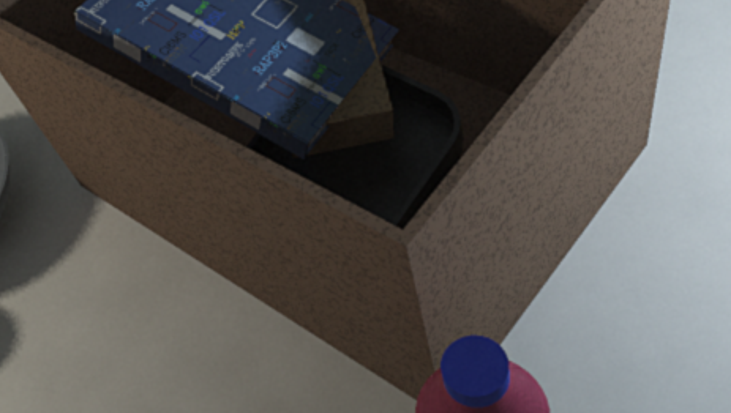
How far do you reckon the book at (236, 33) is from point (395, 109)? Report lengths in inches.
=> 5
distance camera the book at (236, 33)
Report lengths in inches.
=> 23
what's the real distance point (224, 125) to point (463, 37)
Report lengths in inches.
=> 8
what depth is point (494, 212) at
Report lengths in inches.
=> 20
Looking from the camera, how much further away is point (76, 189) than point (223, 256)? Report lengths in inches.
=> 5
